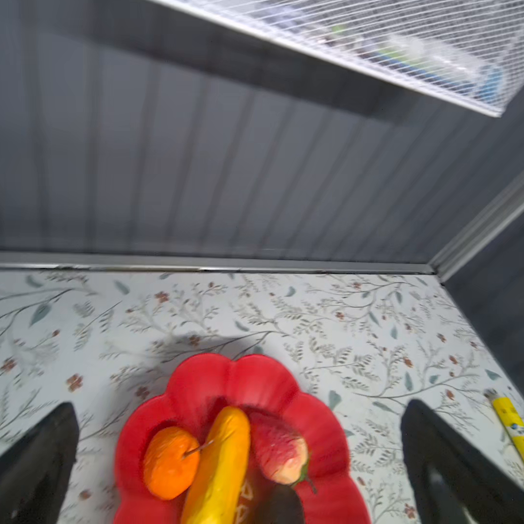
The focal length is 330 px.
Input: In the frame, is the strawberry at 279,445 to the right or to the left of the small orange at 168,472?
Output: Right.
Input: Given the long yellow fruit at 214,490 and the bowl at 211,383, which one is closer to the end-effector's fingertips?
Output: The long yellow fruit.
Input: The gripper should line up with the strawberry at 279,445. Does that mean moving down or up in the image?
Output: Down.
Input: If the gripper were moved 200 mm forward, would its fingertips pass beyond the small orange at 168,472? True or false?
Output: True.
